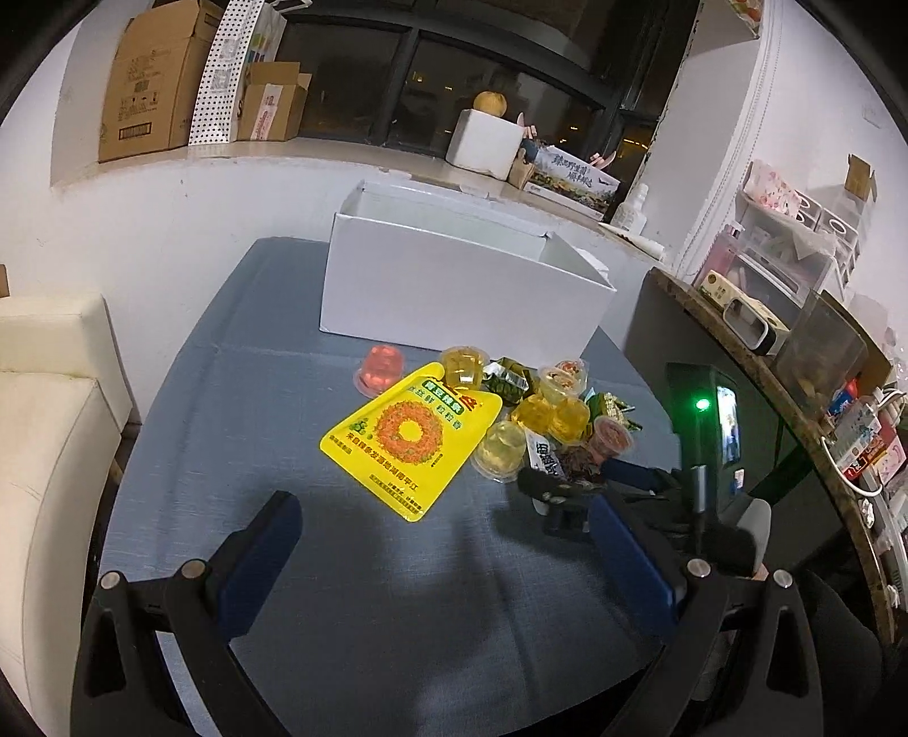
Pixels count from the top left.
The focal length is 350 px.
The yellow snack at [411, 439] — how wide is it in reality?
Answer:
8.1 cm
Now find how far the white foam box at [430, 267] is from the yellow snack at [411, 439].
Answer:
14.9 cm
How far back from the lens is the yellow snack at [411, 439]?
Answer:
24.3 cm
